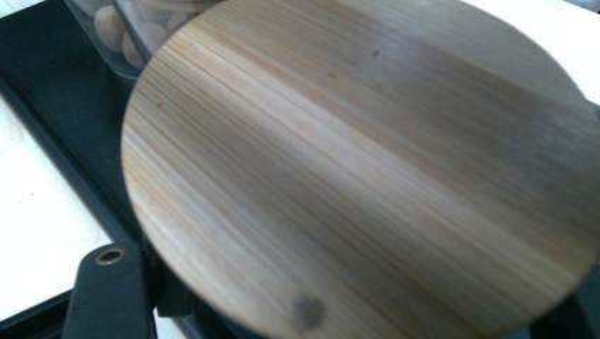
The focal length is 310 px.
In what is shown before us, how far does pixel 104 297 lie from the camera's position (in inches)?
2.40

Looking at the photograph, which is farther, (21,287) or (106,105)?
(106,105)

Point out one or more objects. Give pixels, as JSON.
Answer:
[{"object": "wooden-lidded jar", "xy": [368, 170]}]

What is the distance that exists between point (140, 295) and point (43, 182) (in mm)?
125

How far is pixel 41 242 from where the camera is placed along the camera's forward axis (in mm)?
131

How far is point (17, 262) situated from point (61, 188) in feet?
0.114

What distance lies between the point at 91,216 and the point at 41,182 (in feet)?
0.113

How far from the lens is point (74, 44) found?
0.608ft

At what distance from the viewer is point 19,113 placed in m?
0.152

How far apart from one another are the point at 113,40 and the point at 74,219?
0.293 ft

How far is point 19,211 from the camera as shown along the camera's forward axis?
0.453 feet

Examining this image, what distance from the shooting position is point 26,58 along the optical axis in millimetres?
178

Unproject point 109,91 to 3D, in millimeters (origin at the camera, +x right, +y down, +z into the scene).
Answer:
(-103, -42, 166)

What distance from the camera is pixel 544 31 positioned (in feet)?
0.710

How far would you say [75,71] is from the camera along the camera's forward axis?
17.3 centimetres

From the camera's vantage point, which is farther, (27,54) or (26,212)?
(27,54)

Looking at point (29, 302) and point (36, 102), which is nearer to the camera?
point (29, 302)

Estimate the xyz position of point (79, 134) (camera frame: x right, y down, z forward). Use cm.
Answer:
(-10.8, -1.7, 15.0)
